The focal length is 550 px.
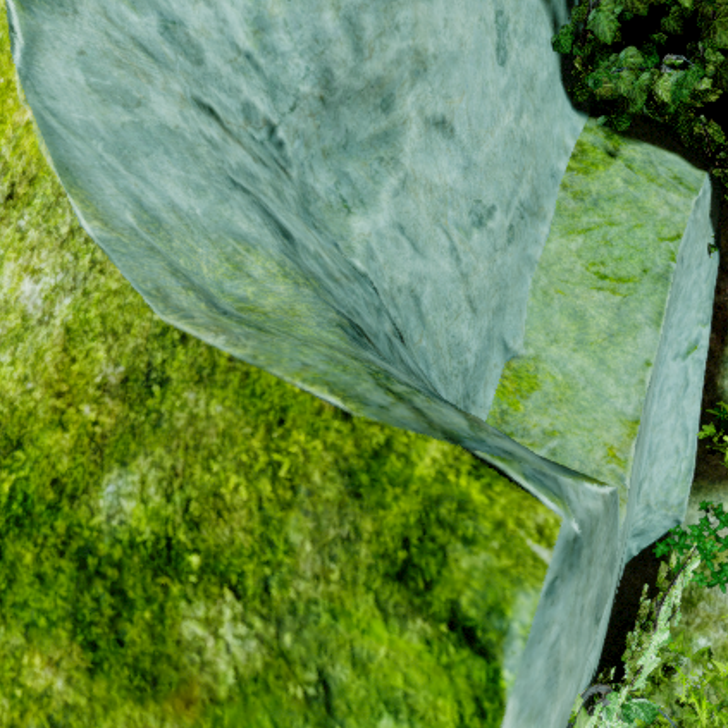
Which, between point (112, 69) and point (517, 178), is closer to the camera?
point (112, 69)

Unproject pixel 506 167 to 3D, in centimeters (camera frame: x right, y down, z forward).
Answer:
(68, -92, 258)

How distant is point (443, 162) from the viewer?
7.38ft

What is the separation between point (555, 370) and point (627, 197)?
3.77ft

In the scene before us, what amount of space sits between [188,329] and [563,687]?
0.69 m

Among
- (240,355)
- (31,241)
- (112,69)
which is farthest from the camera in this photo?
(112,69)

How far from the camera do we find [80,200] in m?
0.99

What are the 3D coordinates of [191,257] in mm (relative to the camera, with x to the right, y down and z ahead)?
(-341, -211, 1119)

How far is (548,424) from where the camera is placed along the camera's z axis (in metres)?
2.67

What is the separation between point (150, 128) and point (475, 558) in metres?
1.19

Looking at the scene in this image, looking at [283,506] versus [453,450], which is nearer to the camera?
[453,450]

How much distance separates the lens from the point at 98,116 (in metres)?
1.20

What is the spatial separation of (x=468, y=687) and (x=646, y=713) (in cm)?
352

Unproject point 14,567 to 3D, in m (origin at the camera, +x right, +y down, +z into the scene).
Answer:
(-0.46, 0.27, 0.75)

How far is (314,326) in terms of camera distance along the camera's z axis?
3.41 ft

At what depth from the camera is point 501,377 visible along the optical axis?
8.93ft

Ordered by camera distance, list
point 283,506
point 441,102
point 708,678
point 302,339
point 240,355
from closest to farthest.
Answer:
point 283,506, point 240,355, point 302,339, point 441,102, point 708,678

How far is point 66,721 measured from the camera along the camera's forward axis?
668 millimetres

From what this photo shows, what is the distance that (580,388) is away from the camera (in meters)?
2.75

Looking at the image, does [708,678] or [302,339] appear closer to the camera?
[302,339]

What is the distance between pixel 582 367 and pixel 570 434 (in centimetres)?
36

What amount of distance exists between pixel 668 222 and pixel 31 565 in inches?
131

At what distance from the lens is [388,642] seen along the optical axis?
1.92 ft
